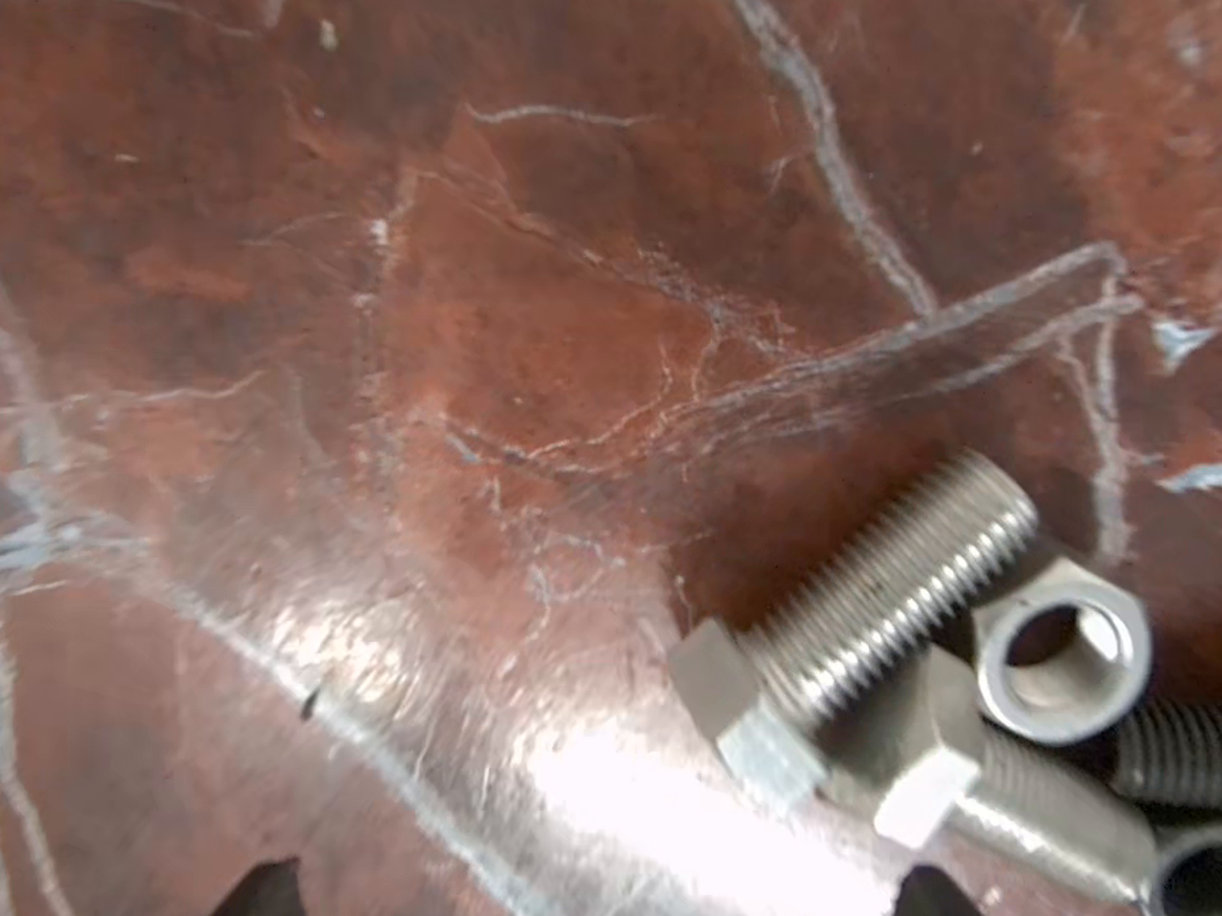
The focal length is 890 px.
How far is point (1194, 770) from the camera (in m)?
0.124
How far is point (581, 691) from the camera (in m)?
0.135
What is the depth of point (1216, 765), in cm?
12.4
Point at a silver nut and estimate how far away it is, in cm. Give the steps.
Location: (1059, 697)
Opposite edges: (982, 702), (1142, 607)
Apparent span = √((1142 - 982)² + (702 - 607)²) = 186 px
True span ≈ 2.4 cm
Distance from the camera = focal length × true span / apparent span = 890 × 2.4 / 186 = 11.5 cm
